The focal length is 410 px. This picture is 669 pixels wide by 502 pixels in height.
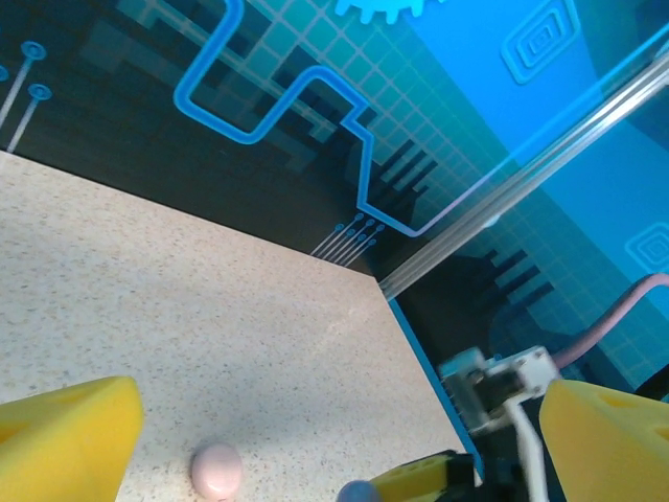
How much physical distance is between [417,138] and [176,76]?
392 millimetres

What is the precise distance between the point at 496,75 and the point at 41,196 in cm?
65.3

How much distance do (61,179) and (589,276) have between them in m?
0.860

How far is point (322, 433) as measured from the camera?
0.520 m

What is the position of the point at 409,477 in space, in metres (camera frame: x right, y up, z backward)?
(0.046, -0.141, -0.251)

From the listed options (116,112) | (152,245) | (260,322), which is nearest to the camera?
(116,112)

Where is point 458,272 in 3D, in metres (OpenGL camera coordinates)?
(0.282, -0.050, -0.926)

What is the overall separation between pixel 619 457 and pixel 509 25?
0.657m

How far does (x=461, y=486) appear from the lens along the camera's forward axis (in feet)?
0.795

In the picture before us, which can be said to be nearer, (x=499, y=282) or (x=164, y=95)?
(x=164, y=95)

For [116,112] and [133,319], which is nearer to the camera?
[133,319]

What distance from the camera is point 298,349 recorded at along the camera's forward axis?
23.48 inches

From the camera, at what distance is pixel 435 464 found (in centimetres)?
24.9

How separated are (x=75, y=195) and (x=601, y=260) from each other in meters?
0.852

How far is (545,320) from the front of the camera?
787mm

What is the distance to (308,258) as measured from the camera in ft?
2.642

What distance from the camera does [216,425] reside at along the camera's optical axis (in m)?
0.419

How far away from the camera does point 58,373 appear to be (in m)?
0.341

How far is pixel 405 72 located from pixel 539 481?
53.1cm

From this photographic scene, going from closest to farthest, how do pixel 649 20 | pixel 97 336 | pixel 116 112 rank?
pixel 97 336
pixel 116 112
pixel 649 20

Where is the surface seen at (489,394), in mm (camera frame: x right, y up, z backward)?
(78, -73, -203)

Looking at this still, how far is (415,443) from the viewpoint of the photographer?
65.2cm

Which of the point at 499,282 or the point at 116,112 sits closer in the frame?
the point at 116,112
